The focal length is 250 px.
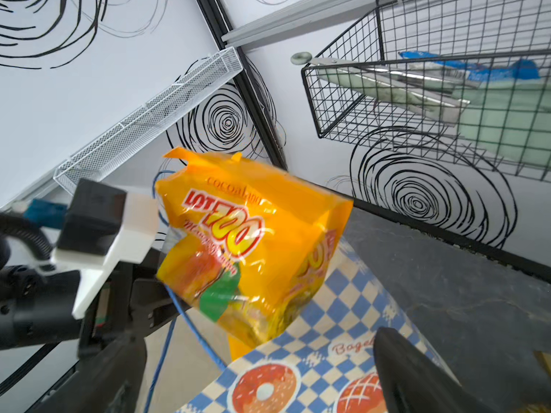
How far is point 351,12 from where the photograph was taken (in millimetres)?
379

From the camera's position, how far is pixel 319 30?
44.9 centimetres

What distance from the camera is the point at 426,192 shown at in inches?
20.40

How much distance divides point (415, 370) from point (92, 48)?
0.670 metres

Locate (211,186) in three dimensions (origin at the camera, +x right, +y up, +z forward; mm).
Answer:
(-42, 12, 155)

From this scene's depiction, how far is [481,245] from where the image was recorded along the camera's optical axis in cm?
48.4

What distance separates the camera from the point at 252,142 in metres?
0.773

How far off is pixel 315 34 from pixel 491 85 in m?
0.358

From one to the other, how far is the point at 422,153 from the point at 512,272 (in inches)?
8.84

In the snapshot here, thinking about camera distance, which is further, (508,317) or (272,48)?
(272,48)

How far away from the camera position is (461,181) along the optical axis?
45.3 cm

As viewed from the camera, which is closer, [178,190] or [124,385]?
[124,385]

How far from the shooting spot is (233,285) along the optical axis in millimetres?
142

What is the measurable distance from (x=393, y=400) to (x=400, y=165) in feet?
1.668

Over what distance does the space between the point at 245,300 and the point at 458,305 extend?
0.428 m

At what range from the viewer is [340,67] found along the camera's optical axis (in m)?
0.233

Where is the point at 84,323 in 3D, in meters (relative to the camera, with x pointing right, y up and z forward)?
(-0.129, -0.073, 0.157)

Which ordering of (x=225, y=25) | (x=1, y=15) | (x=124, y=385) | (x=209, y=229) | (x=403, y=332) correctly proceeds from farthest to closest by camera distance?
(x=225, y=25)
(x=1, y=15)
(x=403, y=332)
(x=209, y=229)
(x=124, y=385)

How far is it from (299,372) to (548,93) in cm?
24.4

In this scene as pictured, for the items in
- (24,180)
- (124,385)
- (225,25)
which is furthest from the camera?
(225,25)

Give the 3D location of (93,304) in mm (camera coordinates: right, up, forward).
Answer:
(-128, -64, 164)

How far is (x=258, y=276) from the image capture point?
13.4cm
